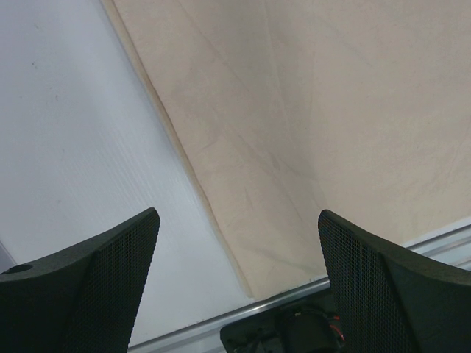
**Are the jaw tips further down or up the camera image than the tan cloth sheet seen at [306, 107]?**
down

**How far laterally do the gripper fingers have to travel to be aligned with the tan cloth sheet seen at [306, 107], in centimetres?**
6.5 to the right

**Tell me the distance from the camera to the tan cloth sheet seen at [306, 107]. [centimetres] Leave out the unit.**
27.9

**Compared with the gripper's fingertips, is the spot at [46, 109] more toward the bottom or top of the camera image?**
top

